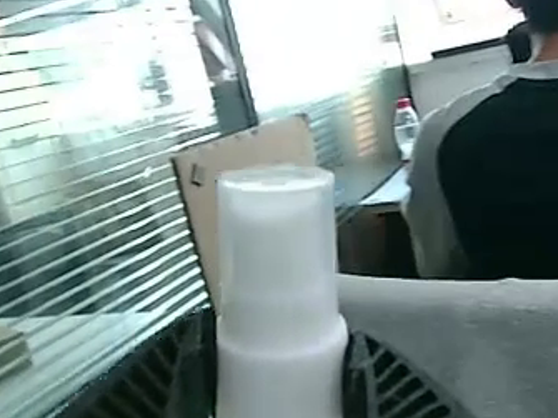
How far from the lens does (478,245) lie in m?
0.86

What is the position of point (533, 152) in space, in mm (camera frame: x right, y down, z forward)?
(271, -60, 793)

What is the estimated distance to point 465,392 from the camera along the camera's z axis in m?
0.56

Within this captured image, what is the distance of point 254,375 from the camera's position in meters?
0.13

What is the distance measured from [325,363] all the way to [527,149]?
2.371ft

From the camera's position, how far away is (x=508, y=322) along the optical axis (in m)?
0.54

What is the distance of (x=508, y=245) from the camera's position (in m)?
0.83

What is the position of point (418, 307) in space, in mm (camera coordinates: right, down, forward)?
(107, 75, 570)

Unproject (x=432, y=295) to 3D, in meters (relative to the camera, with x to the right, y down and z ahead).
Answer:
(0.116, 0.066, 0.565)

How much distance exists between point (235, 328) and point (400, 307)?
18.29 inches

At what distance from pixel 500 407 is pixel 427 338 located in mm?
74

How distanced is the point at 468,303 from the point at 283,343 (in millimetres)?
451

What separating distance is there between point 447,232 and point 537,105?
7.21 inches

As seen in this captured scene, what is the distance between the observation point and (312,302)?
0.12m

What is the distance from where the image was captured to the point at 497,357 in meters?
0.55

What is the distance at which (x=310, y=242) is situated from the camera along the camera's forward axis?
4.85 inches

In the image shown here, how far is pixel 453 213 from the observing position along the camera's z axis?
0.87m
